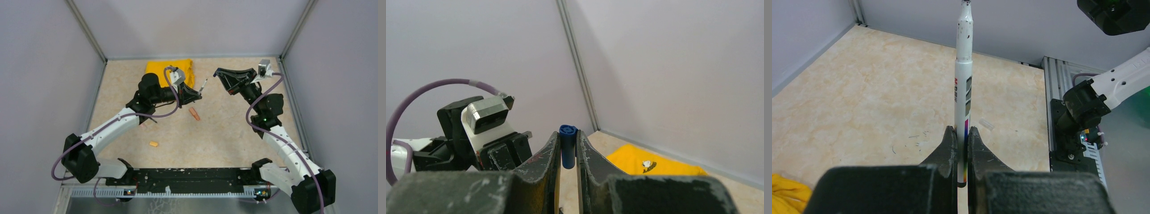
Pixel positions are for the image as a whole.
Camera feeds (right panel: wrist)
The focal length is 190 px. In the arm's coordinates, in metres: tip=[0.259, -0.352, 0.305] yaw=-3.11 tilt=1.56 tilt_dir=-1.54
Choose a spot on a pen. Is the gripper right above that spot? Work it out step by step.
Pen: at (964, 89)
Going straight down, the gripper lands at: (964, 131)
Offset right in the picture ≈ -0.003 m
Offset up in the picture ≈ -0.003 m
Picture right, in the arm's axes = (cos(yaw), sin(yaw)) = (cos(-3.11), sin(-3.11)) = (-1.000, -0.032)
Picture up, in the arm's axes = (-sin(yaw), cos(yaw)) = (0.032, -1.000)
Move = offset right × picture right + offset up × picture up = -0.003 × (-1.000, -0.032) + (-0.003) × (0.032, -1.000) = (0.003, 0.003) m
Target = tip + move = (0.259, -0.352) + (0.003, 0.003) = (0.262, -0.349) m
Distance to move = √(0.003² + 0.003²) = 0.004 m
Lined up (within 0.02 m)? 0.004 < 0.02, so yes
